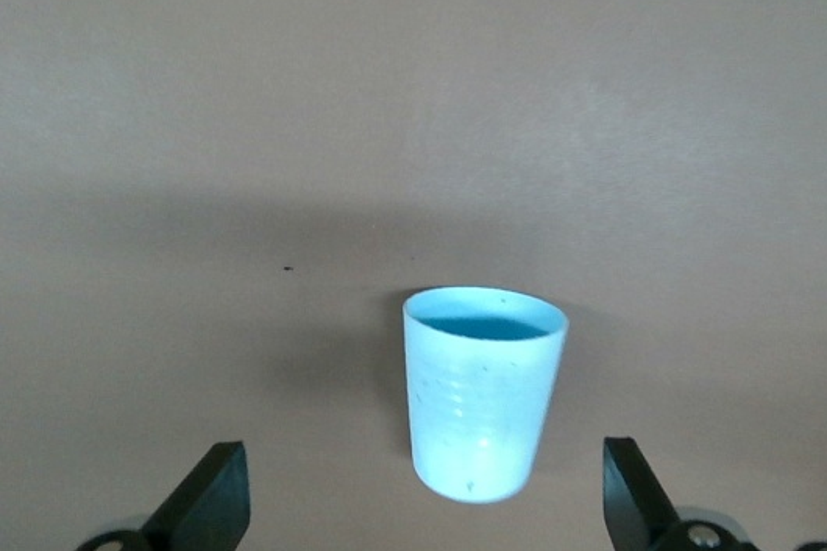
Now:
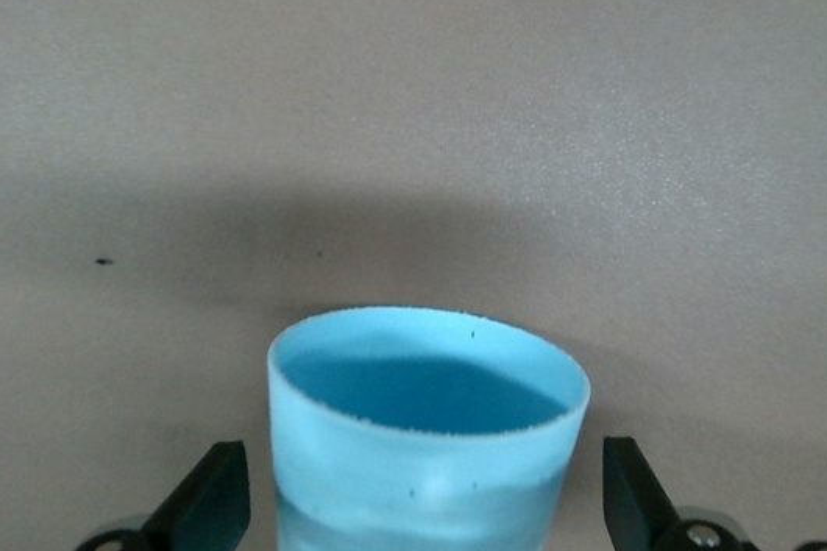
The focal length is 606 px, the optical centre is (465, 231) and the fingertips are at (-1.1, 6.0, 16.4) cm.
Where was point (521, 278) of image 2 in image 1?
[530, 266]
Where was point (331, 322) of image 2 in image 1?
[423, 298]
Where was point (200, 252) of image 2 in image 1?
[343, 258]
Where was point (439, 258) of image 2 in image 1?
[481, 256]
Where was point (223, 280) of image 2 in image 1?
[358, 276]
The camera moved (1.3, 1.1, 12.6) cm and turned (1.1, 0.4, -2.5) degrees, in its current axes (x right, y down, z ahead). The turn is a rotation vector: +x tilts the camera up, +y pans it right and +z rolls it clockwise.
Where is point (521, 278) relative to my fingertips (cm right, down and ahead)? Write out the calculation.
Same point in image 1: (530, 266)
Lens distortion: small
Without the rotation = (530, 266) rotated by (-1.1, -0.4, 2.5) degrees = (524, 280)
Disparity in x = 524 - 521 = 3 px, too small to triangulate
Estimated depth ≈ 17.4 cm
Right of the camera = (x - centre x) × depth / focal length = (521 - 465) × 17.4 / 606 = 1.6 cm
Down from the camera = (y - centre y) × depth / focal length = (278 - 231) × 17.4 / 606 = 1.3 cm
Offset = (right, down, depth) - fingertips = (1.6, 1.3, 17.4) - (-1.1, 6.0, 16.4) = (2.7, -4.7, 1.0) cm
Would the fingertips close on that exact spot? no
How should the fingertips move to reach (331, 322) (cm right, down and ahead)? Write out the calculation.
Same point in image 1: (423, 298)
Lens distortion: small
Without the rotation = (423, 298) rotated by (-1.1, -0.4, 2.5) degrees = (416, 308)
Disparity in x = 416 - 331 = 85 px
Pixels from centre = 416 - 465 = -49 px
Depth = (focal length × move right - pixels from centre × move ahead) / disparity = (606 × 1.3 - (-49) × 12.6) / 85 = (787.8 - (-617.4)) / 85 = 1405.2 / 85 = 16.5 cm
Right of the camera = (x - centre x) × depth / focal length = (331 - 465) × 16.5 / 606 = -3.6 cm
Down from the camera = (y - centre y) × depth / focal length = (322 - 231) × 16.5 / 606 = 2.5 cm
Offset = (right, down, depth) - fingertips = (-3.6, 2.5, 16.5) - (-1.1, 6.0, 16.4) = (-2.5, -3.5, 0.1) cm
Would the fingertips close on that exact spot? no
